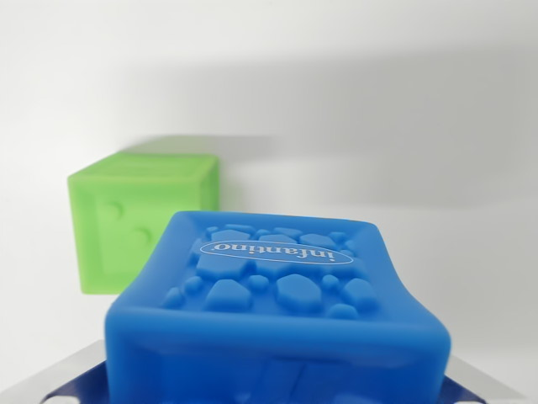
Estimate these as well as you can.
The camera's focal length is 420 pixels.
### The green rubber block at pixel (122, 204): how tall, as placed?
5.1 centimeters.

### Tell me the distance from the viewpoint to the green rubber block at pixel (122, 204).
18.2 centimeters.

